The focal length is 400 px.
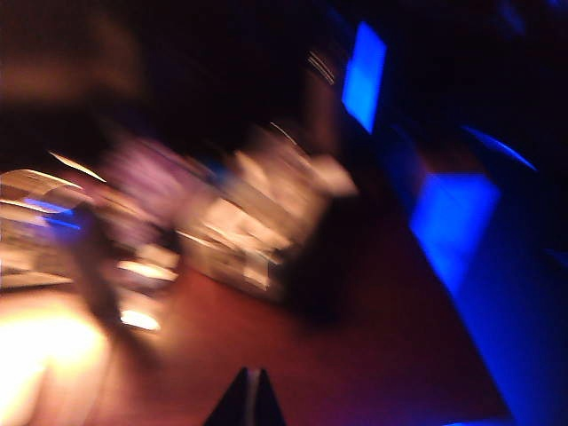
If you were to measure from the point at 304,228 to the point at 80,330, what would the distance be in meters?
0.36

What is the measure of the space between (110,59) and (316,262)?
0.60 meters

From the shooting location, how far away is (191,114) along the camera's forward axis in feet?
3.12

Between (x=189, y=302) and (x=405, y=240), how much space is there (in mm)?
379

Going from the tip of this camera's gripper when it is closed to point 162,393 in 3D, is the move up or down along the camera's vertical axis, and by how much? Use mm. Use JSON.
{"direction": "down", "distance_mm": 190}

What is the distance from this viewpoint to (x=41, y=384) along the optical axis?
0.52m

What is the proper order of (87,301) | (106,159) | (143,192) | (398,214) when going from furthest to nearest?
(106,159)
(398,214)
(143,192)
(87,301)

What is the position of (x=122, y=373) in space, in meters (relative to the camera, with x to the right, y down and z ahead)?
(-0.221, 0.209, 0.531)

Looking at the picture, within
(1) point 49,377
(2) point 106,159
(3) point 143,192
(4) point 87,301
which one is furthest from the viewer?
(2) point 106,159

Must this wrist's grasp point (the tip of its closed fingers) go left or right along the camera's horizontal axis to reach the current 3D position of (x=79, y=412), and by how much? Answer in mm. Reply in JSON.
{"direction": "left", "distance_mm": 250}

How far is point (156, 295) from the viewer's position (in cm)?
61.7

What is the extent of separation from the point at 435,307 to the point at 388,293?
2.80 inches

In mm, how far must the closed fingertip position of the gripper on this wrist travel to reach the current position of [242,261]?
491

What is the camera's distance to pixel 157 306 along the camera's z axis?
60.3cm

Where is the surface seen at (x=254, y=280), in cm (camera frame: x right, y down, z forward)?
(-5.5, 9.7, 59.4)

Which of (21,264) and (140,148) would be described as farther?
(140,148)

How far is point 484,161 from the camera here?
84.2 centimetres

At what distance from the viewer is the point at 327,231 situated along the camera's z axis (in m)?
0.72

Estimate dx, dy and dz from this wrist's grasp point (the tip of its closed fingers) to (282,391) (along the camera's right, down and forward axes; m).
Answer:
(-0.002, 0.189, 0.422)

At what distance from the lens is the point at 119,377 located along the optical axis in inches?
20.71

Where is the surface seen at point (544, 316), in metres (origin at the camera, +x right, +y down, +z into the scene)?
(0.811, 0.328, 1.297)

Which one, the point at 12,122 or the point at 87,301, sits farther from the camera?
the point at 12,122

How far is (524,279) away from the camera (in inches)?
53.88

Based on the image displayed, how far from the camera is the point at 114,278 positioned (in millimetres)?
593

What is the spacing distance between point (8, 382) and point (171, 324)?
20.6 centimetres

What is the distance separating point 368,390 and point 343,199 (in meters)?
0.36
